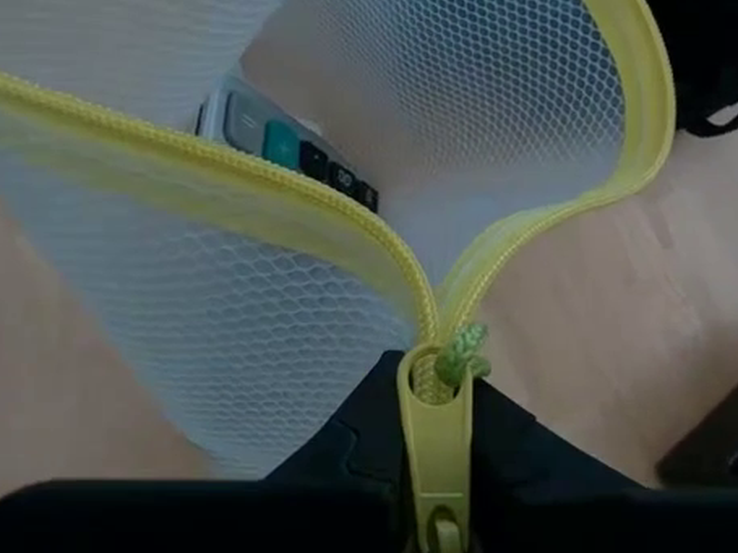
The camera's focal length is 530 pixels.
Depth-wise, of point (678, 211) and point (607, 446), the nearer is point (607, 446).
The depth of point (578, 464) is 6.1 cm.
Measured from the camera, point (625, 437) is 29.7 cm away.
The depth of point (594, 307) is 31.8 cm.
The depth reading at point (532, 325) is 30.7 cm.
